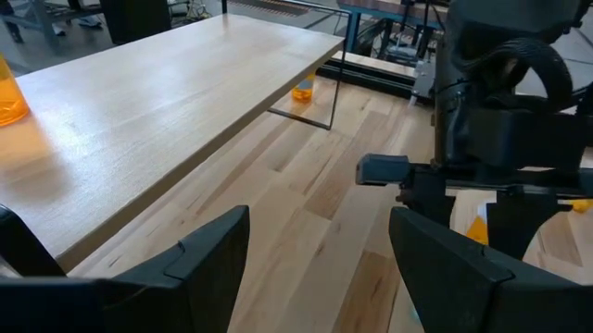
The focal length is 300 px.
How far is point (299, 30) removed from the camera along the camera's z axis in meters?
0.417

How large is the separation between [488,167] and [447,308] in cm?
17.1

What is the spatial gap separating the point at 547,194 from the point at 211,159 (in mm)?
363

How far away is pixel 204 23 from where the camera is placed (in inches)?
16.32

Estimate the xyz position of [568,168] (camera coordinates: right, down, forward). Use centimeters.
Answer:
(16.8, 0.0, 18.5)

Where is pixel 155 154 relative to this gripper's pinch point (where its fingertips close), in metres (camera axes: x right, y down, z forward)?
(-0.101, -0.029, 0.080)

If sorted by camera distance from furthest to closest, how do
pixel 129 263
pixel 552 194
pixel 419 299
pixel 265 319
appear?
pixel 129 263 > pixel 265 319 > pixel 552 194 > pixel 419 299

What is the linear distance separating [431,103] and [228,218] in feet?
1.897

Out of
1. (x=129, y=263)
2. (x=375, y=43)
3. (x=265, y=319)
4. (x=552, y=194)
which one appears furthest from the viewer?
(x=375, y=43)

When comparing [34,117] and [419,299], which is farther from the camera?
[34,117]

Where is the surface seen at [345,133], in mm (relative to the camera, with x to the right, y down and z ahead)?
(76, -58, 492)

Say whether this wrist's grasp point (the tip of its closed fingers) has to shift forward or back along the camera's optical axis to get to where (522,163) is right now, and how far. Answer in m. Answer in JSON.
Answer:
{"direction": "forward", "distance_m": 0.070}

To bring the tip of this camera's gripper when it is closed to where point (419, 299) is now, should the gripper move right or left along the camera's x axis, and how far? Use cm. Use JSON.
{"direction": "right", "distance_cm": 2.5}

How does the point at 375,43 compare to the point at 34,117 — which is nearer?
the point at 34,117

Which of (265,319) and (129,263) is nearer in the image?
(265,319)

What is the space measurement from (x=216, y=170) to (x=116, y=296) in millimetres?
375

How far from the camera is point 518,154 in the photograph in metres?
0.178

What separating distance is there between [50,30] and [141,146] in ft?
11.906

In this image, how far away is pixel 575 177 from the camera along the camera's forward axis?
20.6 cm

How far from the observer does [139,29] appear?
2885 mm

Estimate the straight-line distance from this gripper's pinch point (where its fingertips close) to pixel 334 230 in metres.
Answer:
0.236

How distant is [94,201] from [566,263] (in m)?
0.441

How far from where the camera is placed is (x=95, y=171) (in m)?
0.174

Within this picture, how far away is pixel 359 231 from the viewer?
339 millimetres

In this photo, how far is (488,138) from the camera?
190 mm

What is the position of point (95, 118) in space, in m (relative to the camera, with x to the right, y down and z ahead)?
(-0.148, -0.037, 0.216)

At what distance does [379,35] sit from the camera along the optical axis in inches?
97.35
